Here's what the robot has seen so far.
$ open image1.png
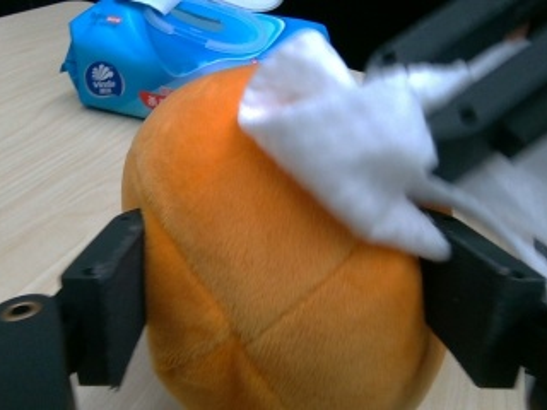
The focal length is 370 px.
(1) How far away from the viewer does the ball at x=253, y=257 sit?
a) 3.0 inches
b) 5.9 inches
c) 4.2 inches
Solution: a) 3.0 inches
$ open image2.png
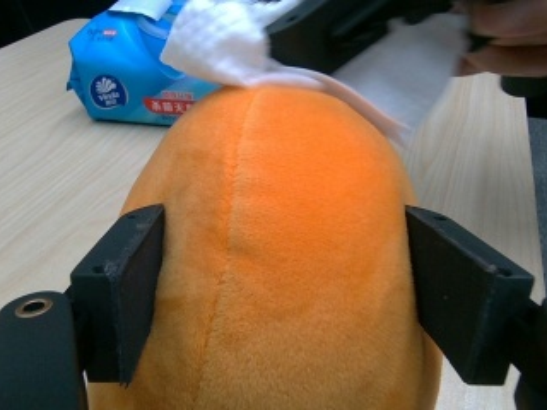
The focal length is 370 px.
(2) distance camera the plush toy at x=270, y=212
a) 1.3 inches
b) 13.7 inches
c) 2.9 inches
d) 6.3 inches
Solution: c) 2.9 inches
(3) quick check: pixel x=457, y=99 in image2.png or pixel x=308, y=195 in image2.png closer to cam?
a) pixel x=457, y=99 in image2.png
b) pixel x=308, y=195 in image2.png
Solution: b) pixel x=308, y=195 in image2.png
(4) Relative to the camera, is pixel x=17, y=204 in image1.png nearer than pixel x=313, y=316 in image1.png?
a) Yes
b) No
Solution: b) No
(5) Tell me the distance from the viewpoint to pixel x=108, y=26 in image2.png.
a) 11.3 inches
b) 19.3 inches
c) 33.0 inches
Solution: a) 11.3 inches
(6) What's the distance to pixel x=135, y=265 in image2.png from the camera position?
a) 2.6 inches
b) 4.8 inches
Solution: a) 2.6 inches
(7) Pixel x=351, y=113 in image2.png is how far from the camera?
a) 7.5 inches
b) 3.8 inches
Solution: b) 3.8 inches
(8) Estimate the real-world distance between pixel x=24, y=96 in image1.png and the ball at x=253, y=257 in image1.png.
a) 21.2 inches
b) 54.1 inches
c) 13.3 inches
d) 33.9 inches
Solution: c) 13.3 inches
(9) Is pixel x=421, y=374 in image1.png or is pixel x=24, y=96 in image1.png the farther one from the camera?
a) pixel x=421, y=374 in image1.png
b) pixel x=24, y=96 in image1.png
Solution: b) pixel x=24, y=96 in image1.png
